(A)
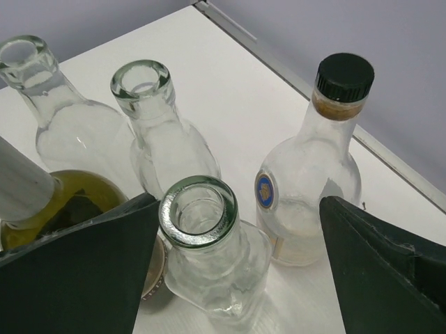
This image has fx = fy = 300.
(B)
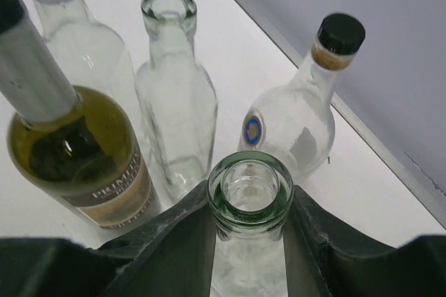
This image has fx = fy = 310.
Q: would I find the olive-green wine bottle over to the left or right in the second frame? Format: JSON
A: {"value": "left"}
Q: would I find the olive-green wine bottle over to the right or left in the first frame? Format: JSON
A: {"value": "left"}
